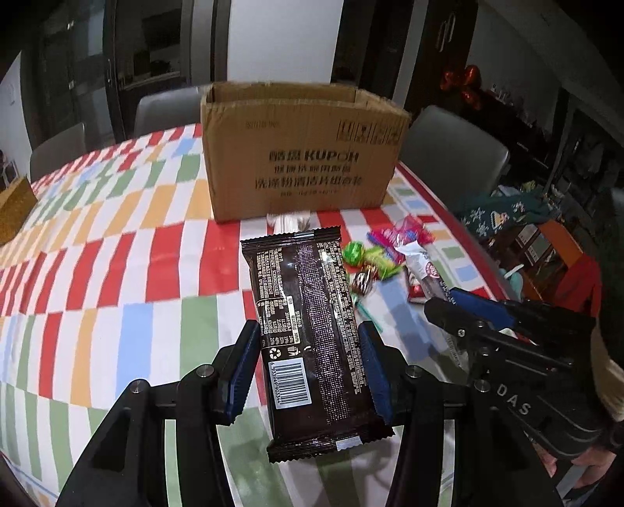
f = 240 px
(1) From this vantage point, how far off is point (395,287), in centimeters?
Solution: 25.1 cm.
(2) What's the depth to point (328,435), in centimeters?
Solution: 8.7 cm.
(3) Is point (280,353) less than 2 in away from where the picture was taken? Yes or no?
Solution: No.
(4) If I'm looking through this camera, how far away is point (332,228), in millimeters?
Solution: 144 mm.
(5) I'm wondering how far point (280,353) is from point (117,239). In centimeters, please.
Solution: 29.6 cm.
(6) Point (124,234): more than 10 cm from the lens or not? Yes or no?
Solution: Yes.
